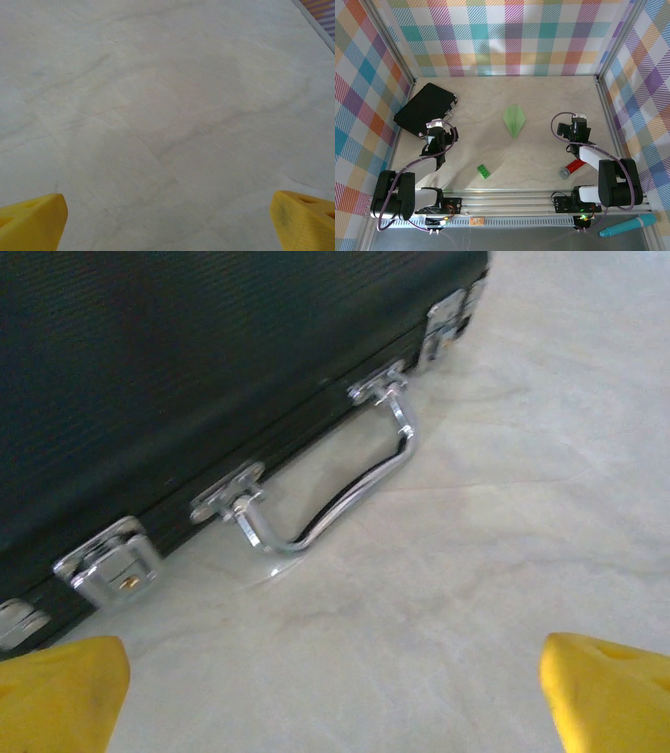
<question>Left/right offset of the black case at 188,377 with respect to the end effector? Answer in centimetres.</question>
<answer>left 5.0</answer>
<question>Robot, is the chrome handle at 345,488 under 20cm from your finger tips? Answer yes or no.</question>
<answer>Yes.</answer>
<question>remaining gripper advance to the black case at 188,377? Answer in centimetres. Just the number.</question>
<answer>8.3</answer>
